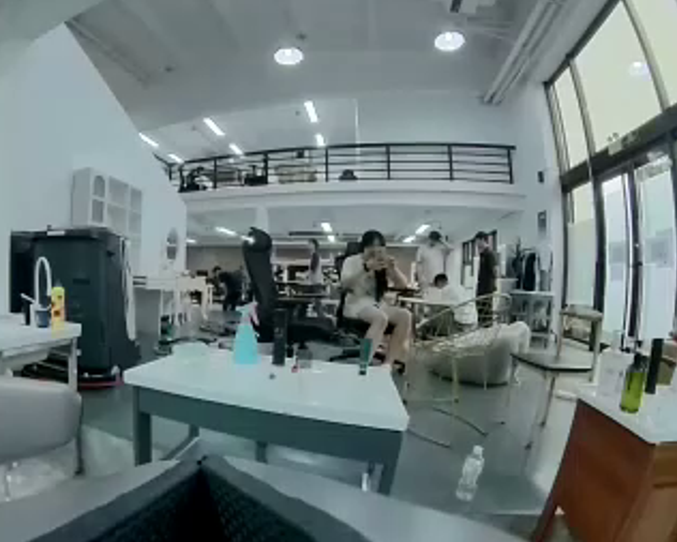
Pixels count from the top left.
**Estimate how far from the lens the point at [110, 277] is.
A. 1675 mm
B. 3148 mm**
A

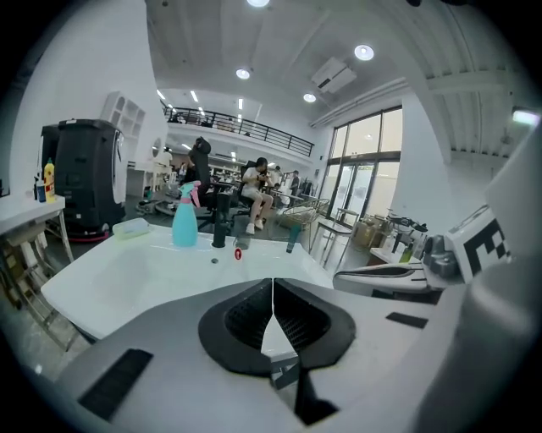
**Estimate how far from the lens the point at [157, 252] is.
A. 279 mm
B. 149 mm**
A

